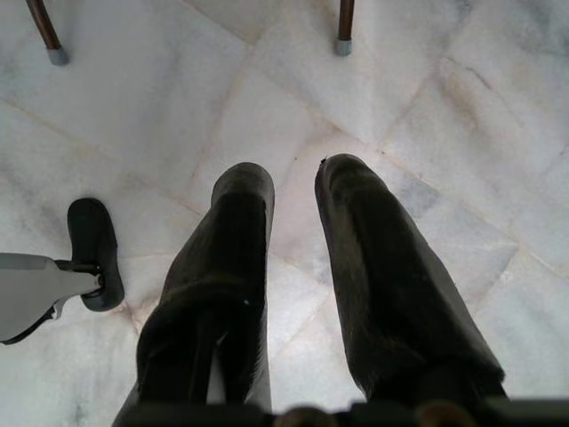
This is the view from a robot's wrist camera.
So how far away from us is the spot at pixel column 267, row 42 in this picture?
0.624 m, roughly.

Checking: how far is the spot at pixel column 326, row 149 from my camera right now?
0.640 m from the camera.

between the spot at pixel column 160, row 244 and the spot at pixel column 475, row 373 which is further from camera
The spot at pixel column 160, row 244, it's more distant.

how far is the spot at pixel column 326, row 149 from the spot at pixel column 160, row 244 in real life
Best guess: 0.337 m.

If I drew a straight line from the spot at pixel column 316, row 34 to the spot at pixel column 475, row 373, how long would it be?
Estimated: 0.649 m.

